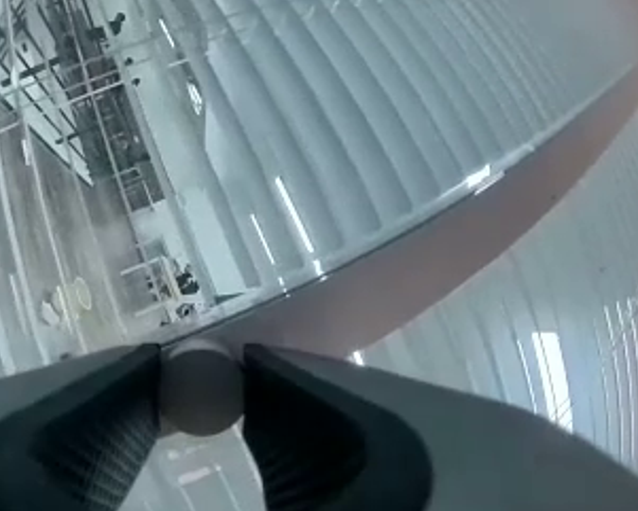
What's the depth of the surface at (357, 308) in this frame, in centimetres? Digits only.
14.2
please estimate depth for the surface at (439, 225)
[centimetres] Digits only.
16.4
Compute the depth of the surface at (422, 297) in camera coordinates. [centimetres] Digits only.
15.5
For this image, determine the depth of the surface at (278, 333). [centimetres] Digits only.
12.9
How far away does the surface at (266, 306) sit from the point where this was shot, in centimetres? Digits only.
12.9
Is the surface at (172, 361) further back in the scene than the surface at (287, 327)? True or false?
false
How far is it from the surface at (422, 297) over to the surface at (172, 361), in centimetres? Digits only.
11.0
